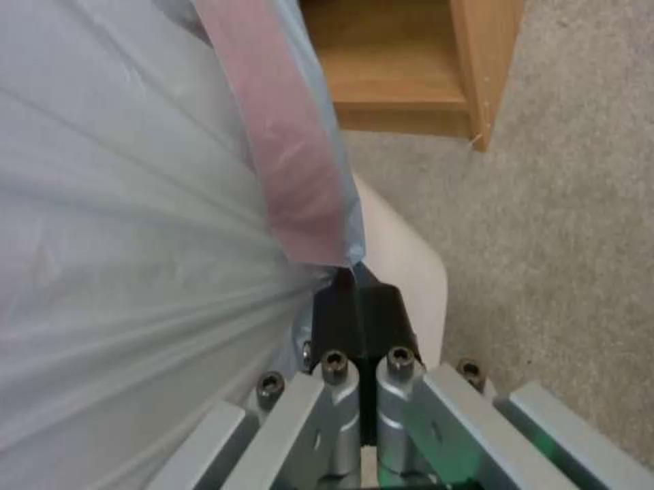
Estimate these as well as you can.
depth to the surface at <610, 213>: 34.8 centimeters
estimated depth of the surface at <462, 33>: 35.3 centimeters
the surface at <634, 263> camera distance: 32.4 centimeters
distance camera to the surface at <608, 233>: 34.3 centimeters
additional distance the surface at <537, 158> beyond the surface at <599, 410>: 10.8 centimeters
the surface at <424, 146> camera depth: 48.6 centimeters
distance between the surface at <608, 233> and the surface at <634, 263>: 3.1 centimeters
